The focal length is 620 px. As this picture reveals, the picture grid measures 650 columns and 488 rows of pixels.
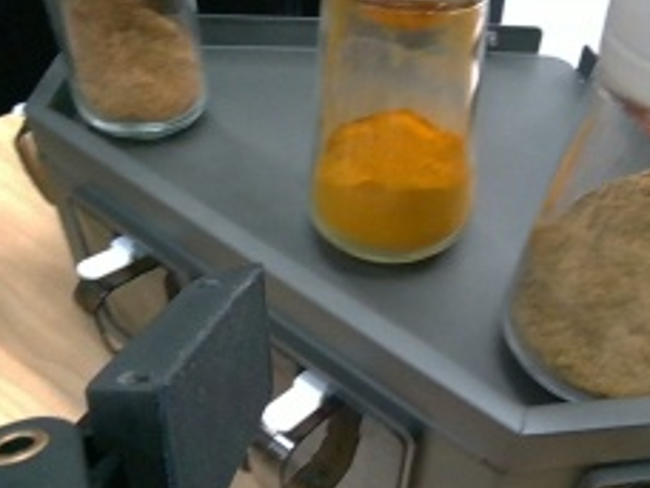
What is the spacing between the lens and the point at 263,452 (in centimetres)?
20.5

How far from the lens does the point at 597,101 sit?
147 millimetres

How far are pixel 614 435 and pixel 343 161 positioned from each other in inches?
4.74

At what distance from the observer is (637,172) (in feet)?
0.457

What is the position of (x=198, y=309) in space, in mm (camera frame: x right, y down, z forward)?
(-17, 9, 86)

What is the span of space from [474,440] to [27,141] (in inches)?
11.74

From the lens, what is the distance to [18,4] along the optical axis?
121.1cm

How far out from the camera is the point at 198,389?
0.253 ft

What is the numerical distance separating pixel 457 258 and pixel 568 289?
2.97 inches

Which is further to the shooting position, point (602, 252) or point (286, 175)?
point (286, 175)

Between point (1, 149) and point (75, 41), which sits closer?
point (75, 41)

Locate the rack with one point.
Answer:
[454,341]

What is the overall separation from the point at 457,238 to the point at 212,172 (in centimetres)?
11.1

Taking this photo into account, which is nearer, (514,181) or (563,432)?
(563,432)

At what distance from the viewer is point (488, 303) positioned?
217 millimetres

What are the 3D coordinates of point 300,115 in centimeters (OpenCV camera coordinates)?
(-1.1, -6.5, 32.5)

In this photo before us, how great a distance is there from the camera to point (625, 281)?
5.96 inches

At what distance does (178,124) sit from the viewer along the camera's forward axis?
0.299 metres
